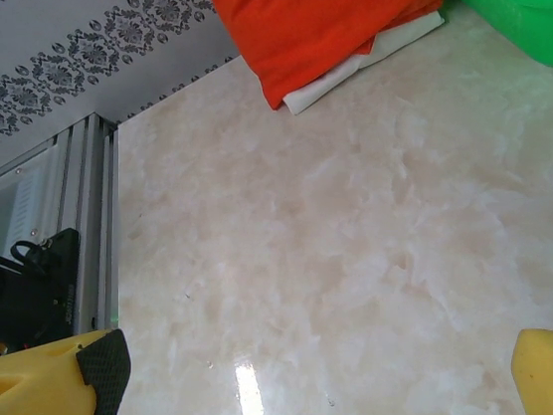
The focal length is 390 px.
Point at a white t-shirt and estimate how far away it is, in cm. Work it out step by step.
Position in the image: (378, 54)
Edge pixels: (286, 106), (437, 12)
Span in pixels = √((437 - 286)² + (106 - 12)²) = 178 px
Actual span ≈ 18.1 cm
Depth = focal length × actual span / span in pixels = 390 × 18.1 / 178 = 39.7 cm
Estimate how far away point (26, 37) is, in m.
0.483
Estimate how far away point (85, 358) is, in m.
0.078
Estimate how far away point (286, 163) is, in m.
0.389
